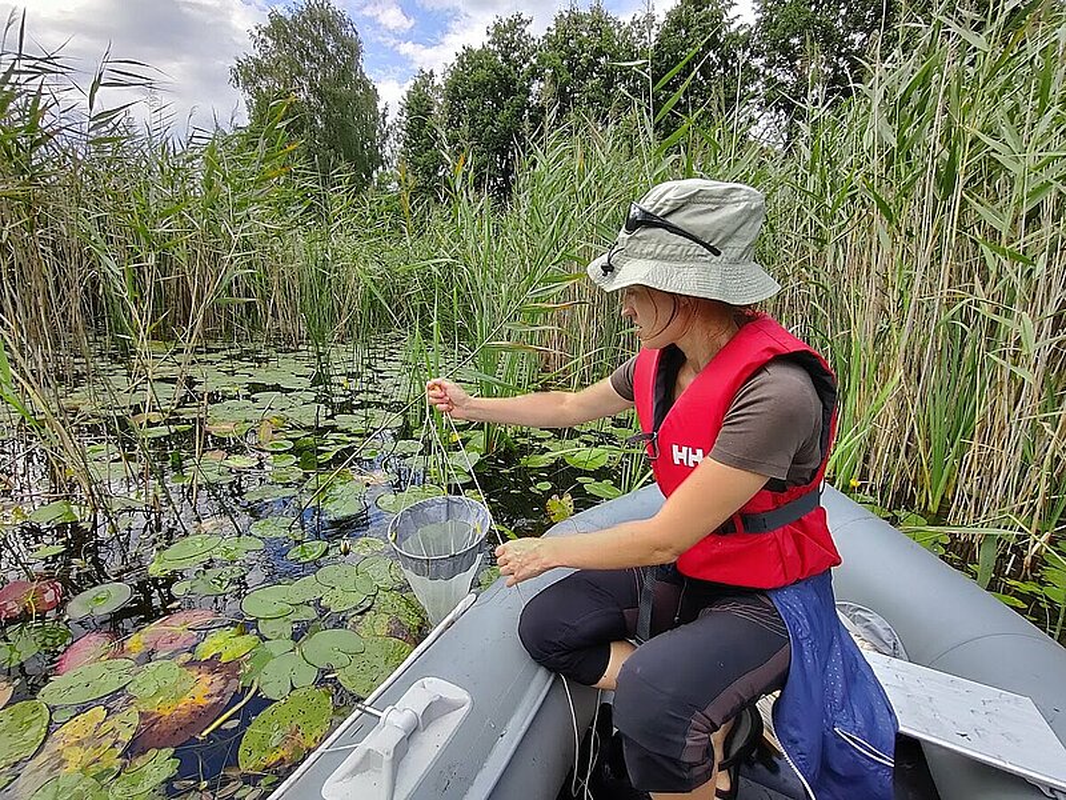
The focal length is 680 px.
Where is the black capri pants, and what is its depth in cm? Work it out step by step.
Location: (665, 667)
Edges: (527, 606), (756, 699)
Span in the image = sqrt((756 - 527)^2 + (699 - 606)^2) = 247 px
Actual span ≈ 39.3 cm
Distance = focal length * actual span / span in the image = 680 * 39.3 / 247 = 108.2 cm
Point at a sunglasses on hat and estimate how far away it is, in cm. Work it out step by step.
Location: (654, 222)
Edges: (622, 230), (721, 251)
Span in the image = sqrt((721 - 622)^2 + (251 - 230)^2) = 101 px
Actual span ≈ 16.8 cm
Distance = focal length * actual span / span in the image = 680 * 16.8 / 101 = 113.1 cm
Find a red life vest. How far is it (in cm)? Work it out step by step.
Location: (766, 504)
Edges: (716, 355), (774, 587)
Span in the image = sqrt((774 - 716)^2 + (587 - 355)^2) = 239 px
Actual span ≈ 39.6 cm
Distance = focal length * actual span / span in the image = 680 * 39.6 / 239 = 112.7 cm
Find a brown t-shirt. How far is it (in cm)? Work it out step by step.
Location: (762, 423)
Edges: (613, 375), (818, 439)
Span in the image = sqrt((818 - 613)^2 + (439 - 375)^2) = 215 px
Actual span ≈ 32.3 cm
Distance = focal length * actual span / span in the image = 680 * 32.3 / 215 = 102.2 cm
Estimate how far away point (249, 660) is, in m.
1.54
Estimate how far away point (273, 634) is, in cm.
162.2
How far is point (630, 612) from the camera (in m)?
1.32
